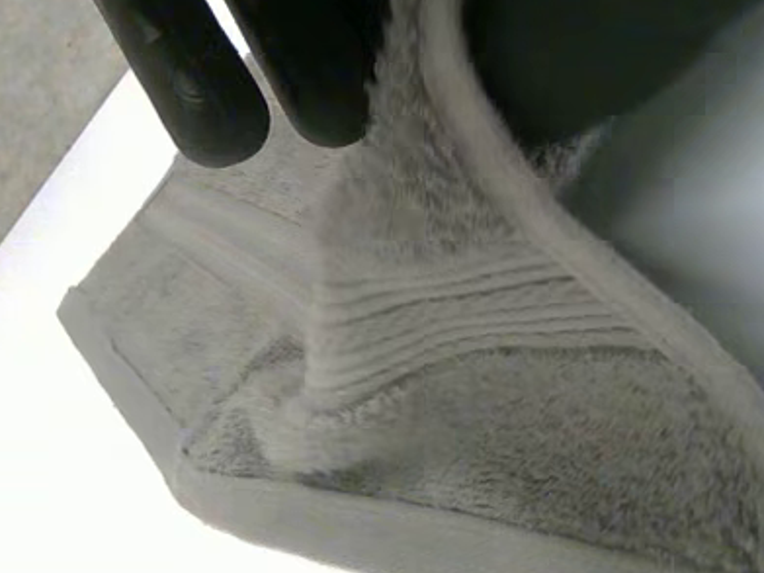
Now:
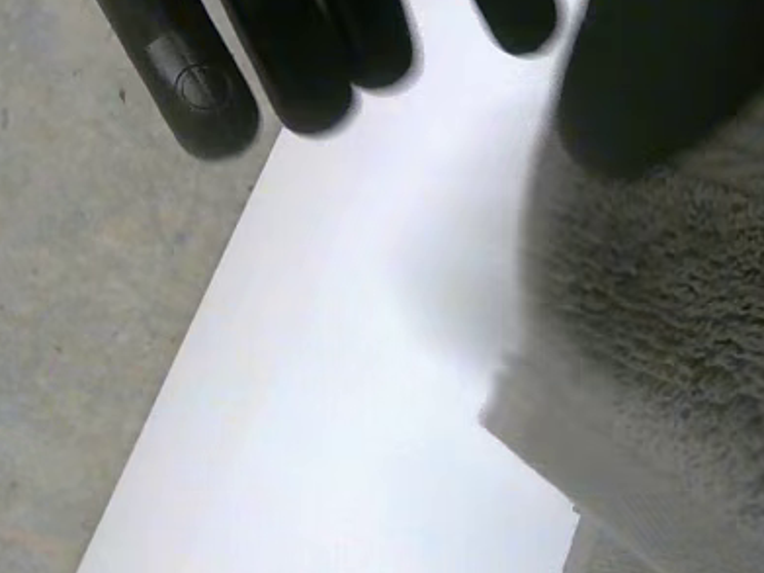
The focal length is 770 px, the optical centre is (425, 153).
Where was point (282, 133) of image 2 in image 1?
[100, 109]
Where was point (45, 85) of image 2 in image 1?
out of view
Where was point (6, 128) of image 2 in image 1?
out of view
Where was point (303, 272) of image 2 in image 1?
[90, 216]
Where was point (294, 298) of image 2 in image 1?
[79, 233]
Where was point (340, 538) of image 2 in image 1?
[71, 388]
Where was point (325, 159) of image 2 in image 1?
[124, 136]
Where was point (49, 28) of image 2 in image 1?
out of view
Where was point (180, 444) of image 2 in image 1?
out of view
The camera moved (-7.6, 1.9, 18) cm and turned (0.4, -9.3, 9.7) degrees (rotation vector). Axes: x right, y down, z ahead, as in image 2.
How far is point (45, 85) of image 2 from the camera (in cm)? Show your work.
Match in image 1: out of view, so can't triangulate
Depth ~ 45.3 cm
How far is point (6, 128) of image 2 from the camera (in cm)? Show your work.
Match in image 1: out of view, so can't triangulate
Depth ~ 44.5 cm
